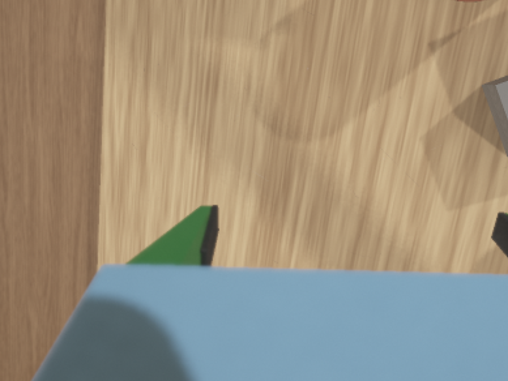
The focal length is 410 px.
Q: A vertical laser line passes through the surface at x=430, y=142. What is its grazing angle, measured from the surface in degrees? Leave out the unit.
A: 90
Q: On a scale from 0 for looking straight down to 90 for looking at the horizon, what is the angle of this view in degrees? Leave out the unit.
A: 25
